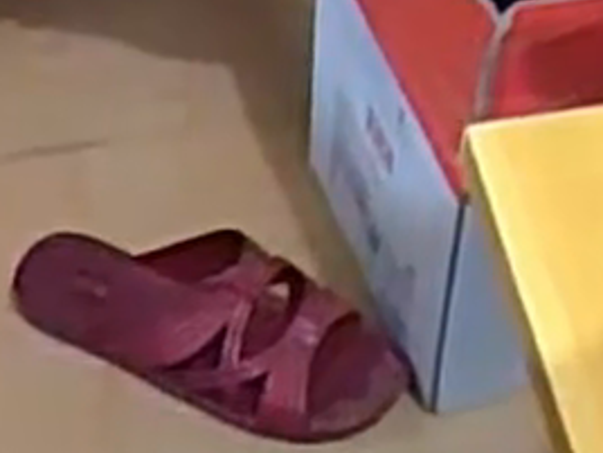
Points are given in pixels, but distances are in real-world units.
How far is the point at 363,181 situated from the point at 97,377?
0.192m

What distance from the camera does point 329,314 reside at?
3.150 feet

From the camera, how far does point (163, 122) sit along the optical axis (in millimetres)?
1139

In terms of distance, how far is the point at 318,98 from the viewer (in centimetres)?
101.1

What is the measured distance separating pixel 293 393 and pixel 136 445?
0.305ft

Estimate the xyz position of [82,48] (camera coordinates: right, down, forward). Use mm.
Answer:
(-150, -122, 1156)

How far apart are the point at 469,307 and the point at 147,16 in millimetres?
508

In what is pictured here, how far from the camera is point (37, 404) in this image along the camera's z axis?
0.957 meters

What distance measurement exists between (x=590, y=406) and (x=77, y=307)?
0.630 m

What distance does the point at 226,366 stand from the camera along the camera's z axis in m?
0.952

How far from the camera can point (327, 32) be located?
97.1 centimetres

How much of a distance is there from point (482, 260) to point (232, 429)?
0.198 meters

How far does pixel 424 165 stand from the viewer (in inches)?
35.83

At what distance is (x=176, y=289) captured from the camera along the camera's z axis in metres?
0.990

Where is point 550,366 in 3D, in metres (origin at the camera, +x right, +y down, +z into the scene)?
(0.057, 0.032, 0.399)

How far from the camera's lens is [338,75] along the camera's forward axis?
96.3 cm

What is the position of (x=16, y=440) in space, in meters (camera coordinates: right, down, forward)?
(-0.160, 0.120, 0.940)
